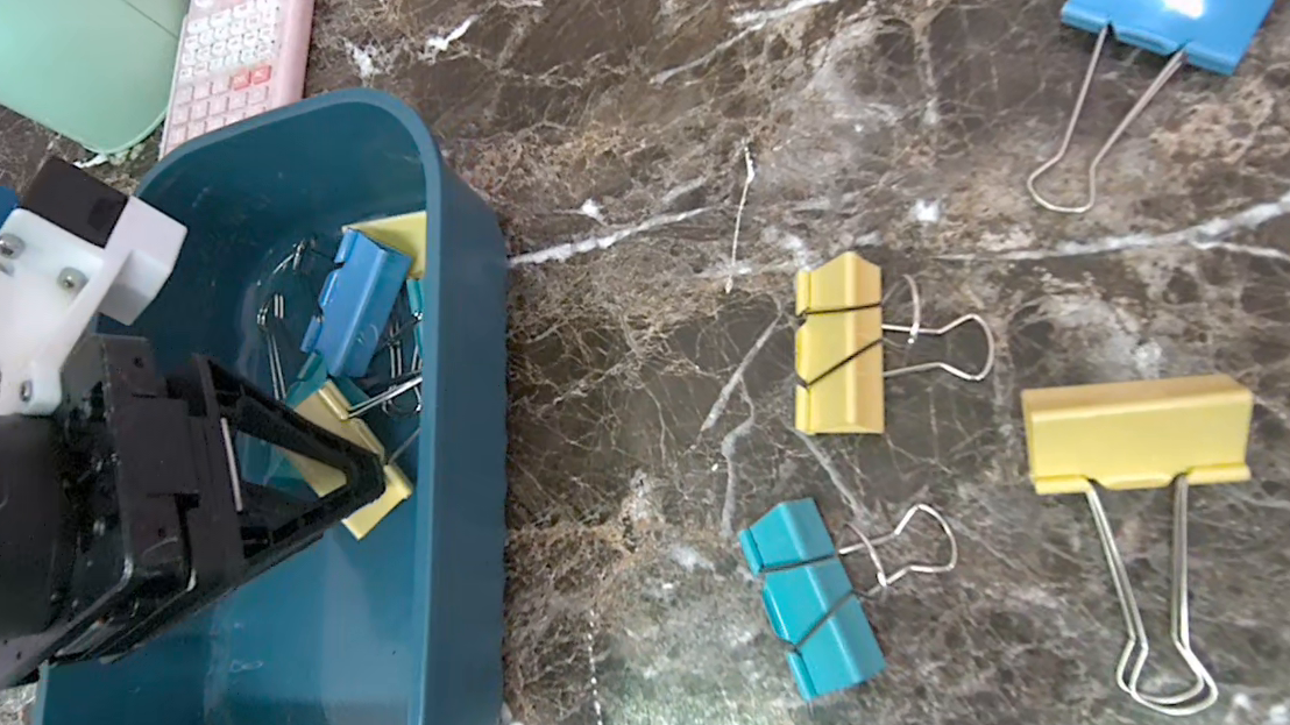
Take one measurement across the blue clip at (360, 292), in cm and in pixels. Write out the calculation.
Actual size ≈ 4.9 cm
Edges: (330, 368), (379, 245)
Size in the image = sqrt((379 - 330)^2 + (368 - 245)^2) = 132 px
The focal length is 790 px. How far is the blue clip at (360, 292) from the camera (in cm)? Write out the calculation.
Distance from the camera = focal length * actual size / size in the image = 790 * 4.9 / 132 = 29.3 cm
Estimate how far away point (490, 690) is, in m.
0.26
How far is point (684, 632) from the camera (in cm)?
25.9
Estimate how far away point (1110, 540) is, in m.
0.22
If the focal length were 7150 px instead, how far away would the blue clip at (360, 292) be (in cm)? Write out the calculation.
Distance from the camera = focal length * actual size / size in the image = 7150 * 4.9 / 132 = 265.4 cm
